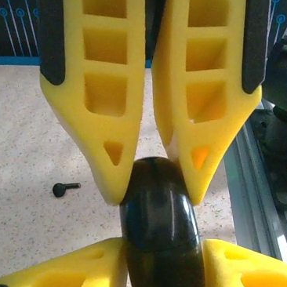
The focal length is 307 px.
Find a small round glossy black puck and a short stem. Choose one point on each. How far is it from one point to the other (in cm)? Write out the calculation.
Small round glossy black puck: at (161, 261), depth ≈ 7.1 cm
Short stem: at (72, 185), depth ≈ 37.0 cm
Difference across the image ≈ 11.0 cm
Depth difference = 37.0 − 7.1 = 29.9 cm
Distance = √(difference across the image² + depth difference²) = √(11.0² + 29.9²) = 31.9 cm
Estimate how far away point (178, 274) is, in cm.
7.2
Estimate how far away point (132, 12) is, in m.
0.07
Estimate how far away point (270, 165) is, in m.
0.39
